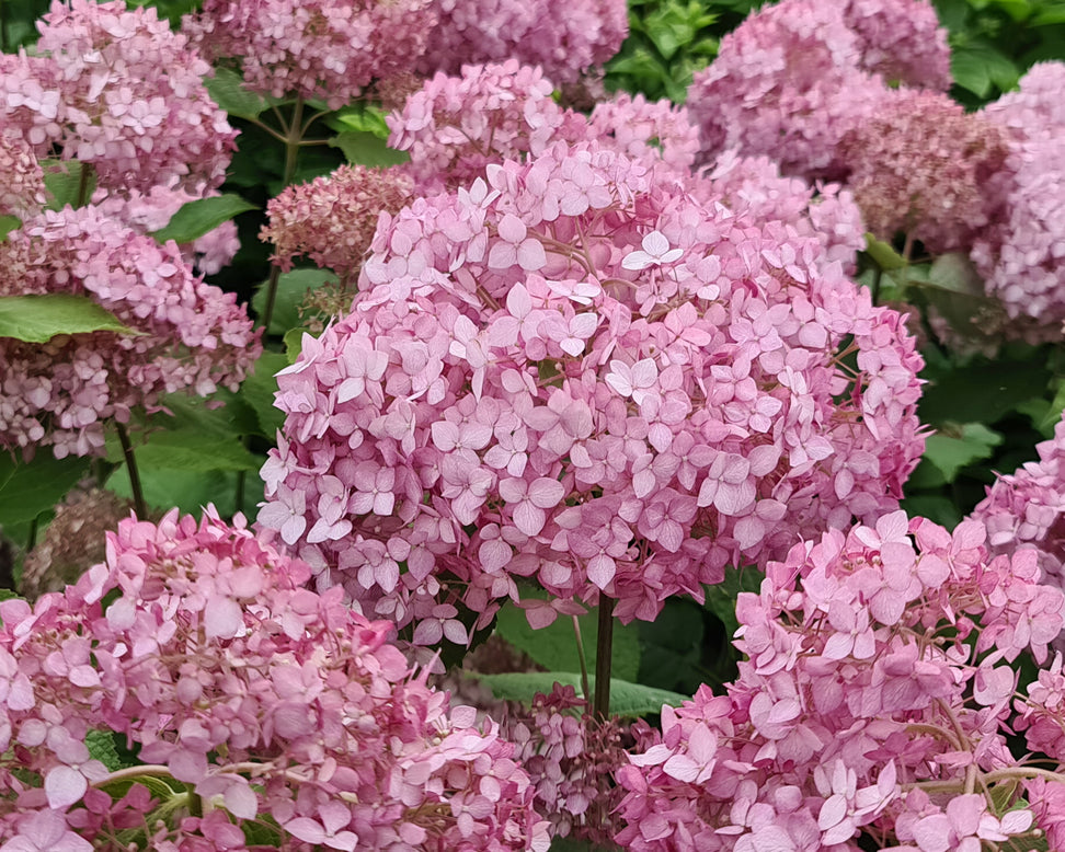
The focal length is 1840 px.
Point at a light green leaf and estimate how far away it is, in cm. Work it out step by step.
Position in the image: (546, 682)
Edge pixels: (476, 676), (684, 700)
Size in pixels = √((684 - 476)² + (700 - 676)²) = 209 px
True size ≈ 6.3 cm
Depth = focal length · true size / size in pixels = 1840 · 6.3 / 209 = 55.5 cm
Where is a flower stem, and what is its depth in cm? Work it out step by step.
Position in the image: (286, 180)
Edge pixels: (264, 335), (299, 99)
Size in pixels = √((299 - 264)² + (335 - 99)²) = 239 px
True size ≈ 8.6 cm
Depth = focal length · true size / size in pixels = 1840 · 8.6 / 239 = 66.2 cm
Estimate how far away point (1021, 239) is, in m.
0.66
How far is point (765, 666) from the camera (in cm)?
39.2
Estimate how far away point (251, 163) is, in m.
0.78
